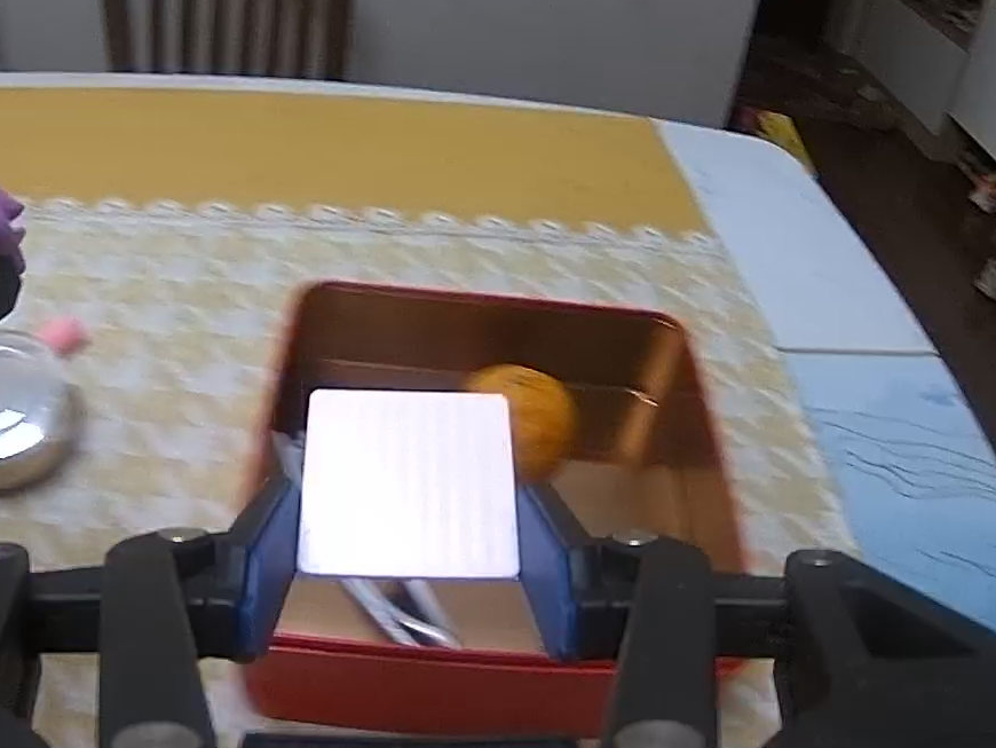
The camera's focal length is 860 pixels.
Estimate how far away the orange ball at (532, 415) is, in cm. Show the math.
True span: about 4.8 cm
Edge pixels: (502, 365), (561, 463)
Span in pixels = sqrt((561 - 502)^2 + (463 - 365)^2) = 114 px
Depth = focal length * true span / span in pixels = 860 * 4.8 / 114 = 36.2 cm
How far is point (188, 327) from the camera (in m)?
0.448
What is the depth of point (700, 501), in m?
0.345
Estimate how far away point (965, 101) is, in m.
2.213
